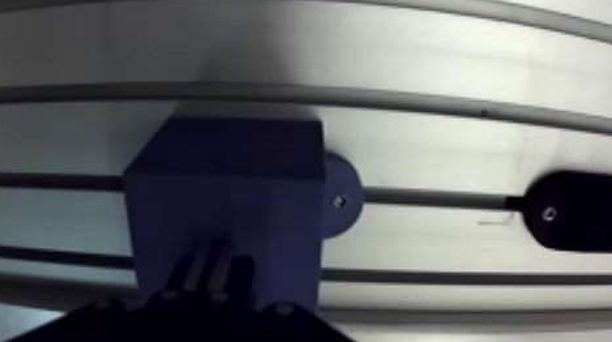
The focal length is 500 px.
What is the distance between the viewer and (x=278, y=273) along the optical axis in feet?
0.618

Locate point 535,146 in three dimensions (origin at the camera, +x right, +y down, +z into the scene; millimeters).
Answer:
(119, -14, 241)

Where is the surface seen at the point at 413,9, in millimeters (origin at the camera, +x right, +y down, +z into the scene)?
(48, -74, 217)

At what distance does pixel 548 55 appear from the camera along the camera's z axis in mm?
223

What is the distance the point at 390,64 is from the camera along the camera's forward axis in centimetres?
22.7

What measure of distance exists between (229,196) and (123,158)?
0.096m

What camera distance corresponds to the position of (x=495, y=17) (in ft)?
0.726

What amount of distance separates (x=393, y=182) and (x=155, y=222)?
0.401 feet

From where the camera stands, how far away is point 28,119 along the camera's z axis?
0.775ft

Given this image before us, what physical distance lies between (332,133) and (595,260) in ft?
0.601

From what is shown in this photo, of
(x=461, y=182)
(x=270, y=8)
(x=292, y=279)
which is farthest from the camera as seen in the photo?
(x=461, y=182)

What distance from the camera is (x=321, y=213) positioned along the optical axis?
17.9 centimetres

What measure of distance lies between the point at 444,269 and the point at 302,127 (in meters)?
0.118

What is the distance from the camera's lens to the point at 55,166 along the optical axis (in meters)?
0.246

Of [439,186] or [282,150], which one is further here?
[439,186]

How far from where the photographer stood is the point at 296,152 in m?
0.199

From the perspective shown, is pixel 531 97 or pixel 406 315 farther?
pixel 406 315

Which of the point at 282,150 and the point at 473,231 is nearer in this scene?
the point at 282,150

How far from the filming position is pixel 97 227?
10.30 inches

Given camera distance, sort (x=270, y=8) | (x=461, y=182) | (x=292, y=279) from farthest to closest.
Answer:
1. (x=461, y=182)
2. (x=270, y=8)
3. (x=292, y=279)

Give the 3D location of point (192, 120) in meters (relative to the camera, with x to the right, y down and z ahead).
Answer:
(-0.053, -0.024, 0.230)

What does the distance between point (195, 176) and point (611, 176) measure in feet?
0.729

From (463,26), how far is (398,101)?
1.92 inches
